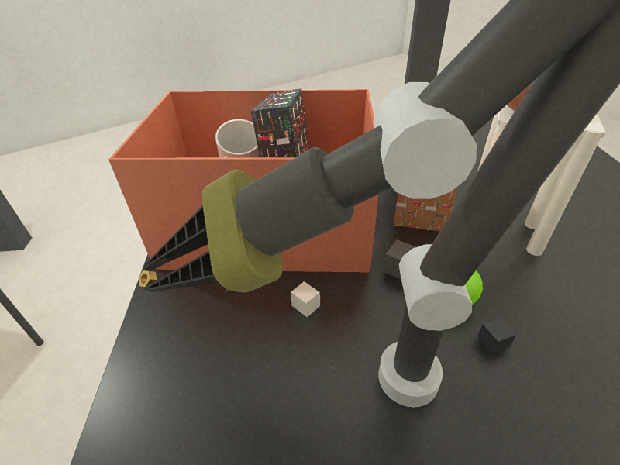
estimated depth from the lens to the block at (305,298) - 57.3 centimeters.
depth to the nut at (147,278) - 38.6 centimeters.
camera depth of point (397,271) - 63.6 centimeters.
